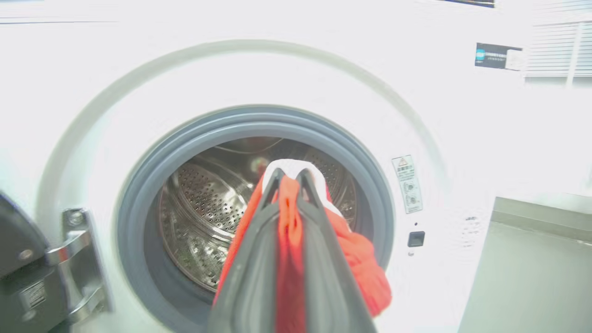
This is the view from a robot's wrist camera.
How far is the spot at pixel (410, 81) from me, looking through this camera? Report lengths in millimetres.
239 millimetres
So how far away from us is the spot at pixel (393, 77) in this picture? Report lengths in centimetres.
23.6 centimetres
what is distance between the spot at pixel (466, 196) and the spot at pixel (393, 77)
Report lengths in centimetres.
18.2 centimetres
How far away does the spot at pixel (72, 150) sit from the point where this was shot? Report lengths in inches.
8.8 inches
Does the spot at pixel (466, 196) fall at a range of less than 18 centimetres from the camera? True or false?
false
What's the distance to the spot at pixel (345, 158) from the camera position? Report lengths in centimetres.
26.7 centimetres
